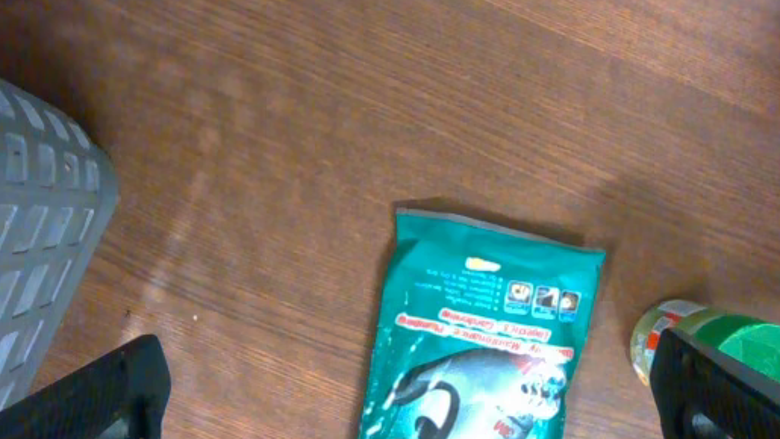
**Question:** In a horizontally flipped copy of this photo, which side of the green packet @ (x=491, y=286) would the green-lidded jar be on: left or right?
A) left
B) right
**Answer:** A) left

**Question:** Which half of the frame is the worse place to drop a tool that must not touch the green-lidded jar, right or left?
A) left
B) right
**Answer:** B) right

